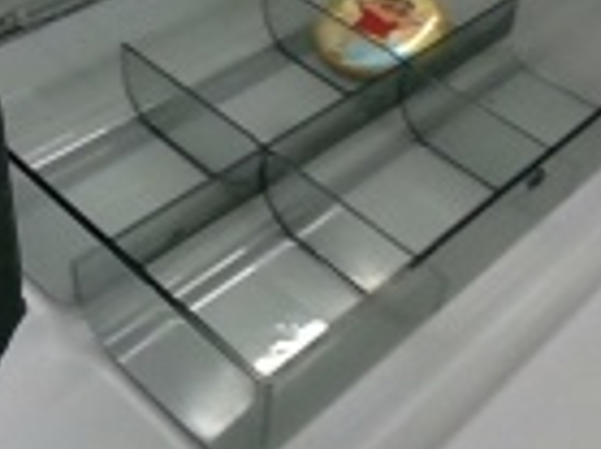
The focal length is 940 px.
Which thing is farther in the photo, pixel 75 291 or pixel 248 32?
pixel 248 32

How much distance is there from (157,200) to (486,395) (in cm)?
10.3

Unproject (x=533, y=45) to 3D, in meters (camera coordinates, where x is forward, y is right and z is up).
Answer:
(0.314, 0.079, 0.061)

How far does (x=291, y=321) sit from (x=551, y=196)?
79 millimetres

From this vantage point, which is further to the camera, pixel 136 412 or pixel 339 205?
pixel 339 205

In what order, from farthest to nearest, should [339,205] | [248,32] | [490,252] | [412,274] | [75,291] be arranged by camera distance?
[248,32] → [339,205] → [490,252] → [75,291] → [412,274]

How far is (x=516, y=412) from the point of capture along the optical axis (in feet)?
0.75

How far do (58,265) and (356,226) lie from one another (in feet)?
0.28

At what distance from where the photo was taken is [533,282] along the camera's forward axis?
256mm

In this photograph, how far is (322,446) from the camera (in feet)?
0.71

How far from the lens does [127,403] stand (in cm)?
22.1

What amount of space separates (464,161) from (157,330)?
12.6cm

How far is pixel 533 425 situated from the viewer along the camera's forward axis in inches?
8.86

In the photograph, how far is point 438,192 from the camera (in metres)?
0.28

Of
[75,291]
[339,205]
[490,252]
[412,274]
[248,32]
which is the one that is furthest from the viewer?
[248,32]

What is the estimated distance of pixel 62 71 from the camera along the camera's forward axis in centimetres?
26.2

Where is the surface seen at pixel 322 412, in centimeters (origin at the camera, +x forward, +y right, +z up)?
(22.3, 0.5, -4.4)

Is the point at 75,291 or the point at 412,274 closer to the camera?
the point at 412,274

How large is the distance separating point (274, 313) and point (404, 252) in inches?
1.66

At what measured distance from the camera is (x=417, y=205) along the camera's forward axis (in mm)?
270

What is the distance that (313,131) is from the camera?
10.31 inches

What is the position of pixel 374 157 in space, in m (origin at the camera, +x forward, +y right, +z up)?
(0.283, 0.022, 0.020)

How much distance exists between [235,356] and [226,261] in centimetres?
7.3
